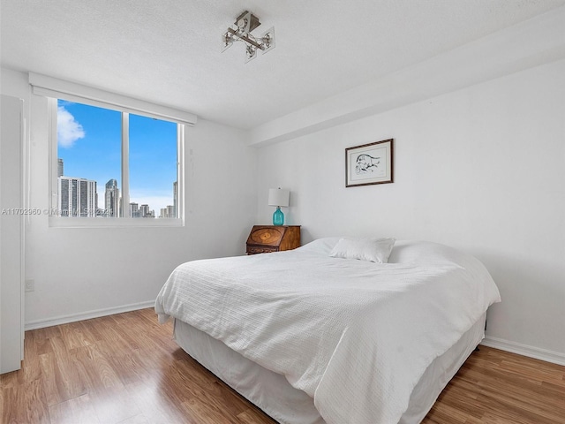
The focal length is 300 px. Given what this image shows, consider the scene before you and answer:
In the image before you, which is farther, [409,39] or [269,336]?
[409,39]

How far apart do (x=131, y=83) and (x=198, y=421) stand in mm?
3049

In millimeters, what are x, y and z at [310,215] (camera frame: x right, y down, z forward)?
(378, 42, 4023)

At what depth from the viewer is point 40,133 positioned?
2.95 meters

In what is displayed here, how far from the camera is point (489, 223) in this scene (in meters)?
2.54

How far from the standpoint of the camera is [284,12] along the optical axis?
2.03 meters

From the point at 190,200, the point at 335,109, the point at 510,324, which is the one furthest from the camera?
the point at 190,200

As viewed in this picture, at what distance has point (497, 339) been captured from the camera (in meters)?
2.48

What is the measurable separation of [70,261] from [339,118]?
3.33m

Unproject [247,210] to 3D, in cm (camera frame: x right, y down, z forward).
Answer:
(-56, -2, 472)

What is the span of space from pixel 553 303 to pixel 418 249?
1.01 m

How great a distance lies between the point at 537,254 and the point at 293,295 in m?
2.10

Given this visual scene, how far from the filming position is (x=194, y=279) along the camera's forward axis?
2.13 m

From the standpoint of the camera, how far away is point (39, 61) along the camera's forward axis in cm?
262

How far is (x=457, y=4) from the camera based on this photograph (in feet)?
6.42

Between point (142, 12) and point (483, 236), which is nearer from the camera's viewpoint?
point (142, 12)

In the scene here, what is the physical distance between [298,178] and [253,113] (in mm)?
1071

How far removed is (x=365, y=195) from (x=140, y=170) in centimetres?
278

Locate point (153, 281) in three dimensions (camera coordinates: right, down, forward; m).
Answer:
(-1.62, 0.87, 3.70)

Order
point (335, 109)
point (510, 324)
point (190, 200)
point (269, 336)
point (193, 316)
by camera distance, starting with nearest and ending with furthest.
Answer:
point (269, 336), point (193, 316), point (510, 324), point (335, 109), point (190, 200)

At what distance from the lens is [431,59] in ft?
8.54

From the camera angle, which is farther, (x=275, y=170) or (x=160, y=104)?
(x=275, y=170)

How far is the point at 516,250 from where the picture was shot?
94.7 inches
